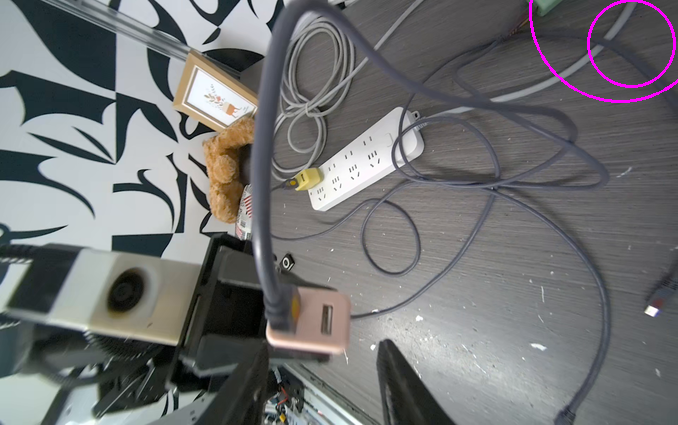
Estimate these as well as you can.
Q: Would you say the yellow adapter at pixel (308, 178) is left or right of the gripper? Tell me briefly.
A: The yellow adapter at pixel (308, 178)? left.
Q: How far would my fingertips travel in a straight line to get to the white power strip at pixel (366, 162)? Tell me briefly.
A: The fingertips are 335 millimeters from the white power strip at pixel (366, 162).
